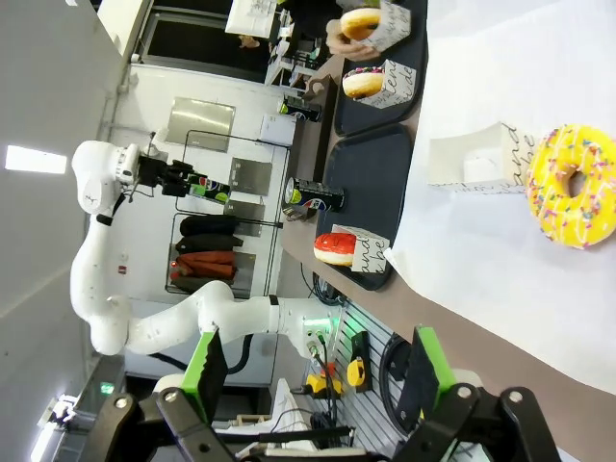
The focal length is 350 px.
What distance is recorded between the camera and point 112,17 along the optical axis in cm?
283.8

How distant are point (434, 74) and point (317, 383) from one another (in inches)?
32.76

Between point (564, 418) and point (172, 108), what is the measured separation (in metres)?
4.476

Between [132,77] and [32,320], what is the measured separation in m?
3.036

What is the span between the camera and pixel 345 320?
95.4 cm

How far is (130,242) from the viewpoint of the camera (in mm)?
3992

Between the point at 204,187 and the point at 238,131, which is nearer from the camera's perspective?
the point at 204,187

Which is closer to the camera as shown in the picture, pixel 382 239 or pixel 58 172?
pixel 382 239

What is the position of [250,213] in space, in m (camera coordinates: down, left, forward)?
(-0.327, 0.767, 4.561)

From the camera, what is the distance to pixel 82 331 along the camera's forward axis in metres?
3.184

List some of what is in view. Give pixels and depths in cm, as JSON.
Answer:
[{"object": "yellow donut", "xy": [576, 185], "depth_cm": 21.3}, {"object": "paper", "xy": [500, 250], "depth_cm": 30.1}]

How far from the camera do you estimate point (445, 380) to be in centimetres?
9.7

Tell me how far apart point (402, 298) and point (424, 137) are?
8.75 inches

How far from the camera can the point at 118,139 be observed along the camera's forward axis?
12.251 feet

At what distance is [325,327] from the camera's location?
1011mm

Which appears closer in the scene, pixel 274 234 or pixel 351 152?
pixel 351 152

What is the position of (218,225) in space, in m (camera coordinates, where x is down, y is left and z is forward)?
(-0.155, 1.146, 4.353)

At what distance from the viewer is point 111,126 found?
142.69 inches
